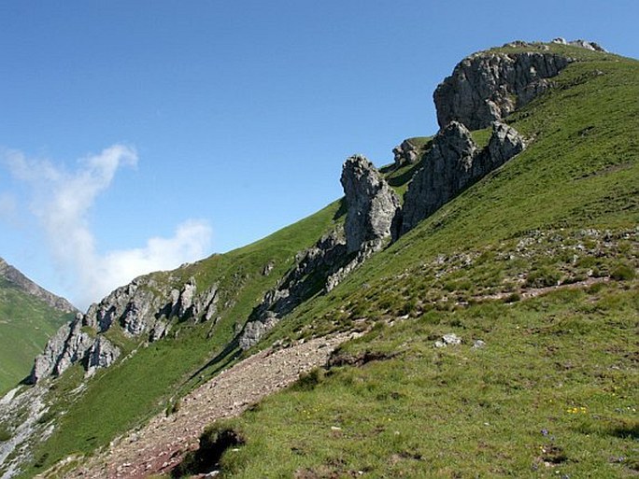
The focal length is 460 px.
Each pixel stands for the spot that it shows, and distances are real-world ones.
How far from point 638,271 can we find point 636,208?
1368cm

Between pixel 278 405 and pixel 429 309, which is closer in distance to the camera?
pixel 278 405

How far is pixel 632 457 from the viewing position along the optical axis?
11.1 meters

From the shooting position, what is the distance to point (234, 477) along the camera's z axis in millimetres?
13020

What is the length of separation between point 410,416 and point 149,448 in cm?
1202

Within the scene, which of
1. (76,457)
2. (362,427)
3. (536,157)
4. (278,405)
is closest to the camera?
(362,427)

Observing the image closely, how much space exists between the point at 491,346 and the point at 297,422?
9869 mm

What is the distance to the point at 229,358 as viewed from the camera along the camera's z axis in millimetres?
77796

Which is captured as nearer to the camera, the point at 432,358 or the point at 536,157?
the point at 432,358

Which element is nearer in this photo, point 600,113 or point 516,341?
point 516,341

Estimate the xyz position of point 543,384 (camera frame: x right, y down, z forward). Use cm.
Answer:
(817, 529, 1674)

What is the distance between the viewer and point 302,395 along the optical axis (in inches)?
747

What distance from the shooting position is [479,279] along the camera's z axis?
103ft

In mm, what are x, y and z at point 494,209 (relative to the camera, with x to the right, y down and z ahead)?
(20893, -3555, 54706)

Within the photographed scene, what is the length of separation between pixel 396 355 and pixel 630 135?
176ft

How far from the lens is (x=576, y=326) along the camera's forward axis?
20.7m

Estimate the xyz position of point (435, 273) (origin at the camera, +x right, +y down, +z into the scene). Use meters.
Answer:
(9.78, 2.83, 38.57)

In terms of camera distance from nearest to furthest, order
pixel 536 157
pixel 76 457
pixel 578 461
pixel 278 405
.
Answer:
1. pixel 578 461
2. pixel 278 405
3. pixel 76 457
4. pixel 536 157

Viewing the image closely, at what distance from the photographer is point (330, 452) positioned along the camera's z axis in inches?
535

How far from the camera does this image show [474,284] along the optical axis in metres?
31.0

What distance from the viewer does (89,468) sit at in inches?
874

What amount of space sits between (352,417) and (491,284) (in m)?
17.2

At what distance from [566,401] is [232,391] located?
17.3m
